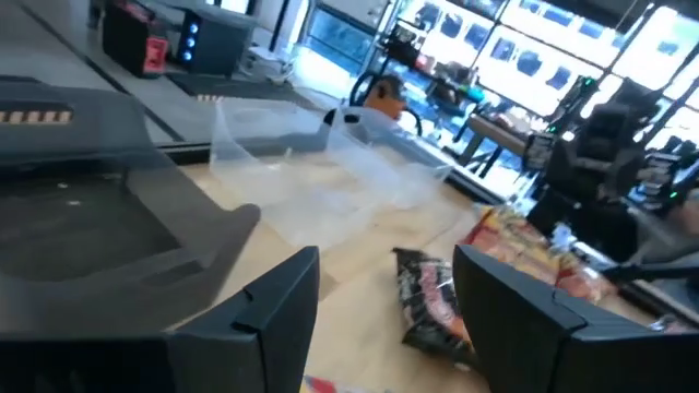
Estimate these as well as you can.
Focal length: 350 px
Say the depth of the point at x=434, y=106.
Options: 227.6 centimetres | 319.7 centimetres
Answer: 319.7 centimetres
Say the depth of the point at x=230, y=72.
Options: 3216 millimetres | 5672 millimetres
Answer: 3216 millimetres
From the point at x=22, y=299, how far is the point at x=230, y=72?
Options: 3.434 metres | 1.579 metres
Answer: 3.434 metres
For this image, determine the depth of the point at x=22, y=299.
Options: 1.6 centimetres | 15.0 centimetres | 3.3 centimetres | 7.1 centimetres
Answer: 15.0 centimetres
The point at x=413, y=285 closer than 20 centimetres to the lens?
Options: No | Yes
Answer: No
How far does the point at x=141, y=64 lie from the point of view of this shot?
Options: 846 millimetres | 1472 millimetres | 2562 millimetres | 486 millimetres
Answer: 2562 millimetres
